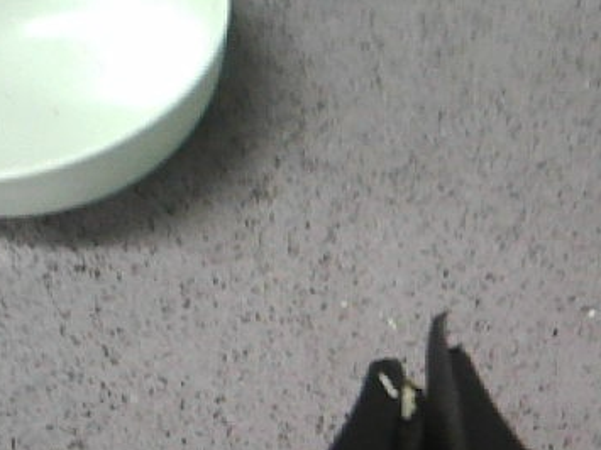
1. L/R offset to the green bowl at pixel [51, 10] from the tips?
left by 0.141 meters
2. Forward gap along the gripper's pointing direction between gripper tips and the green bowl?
0.235 meters
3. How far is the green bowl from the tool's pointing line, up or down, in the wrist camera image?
up by 0.024 meters
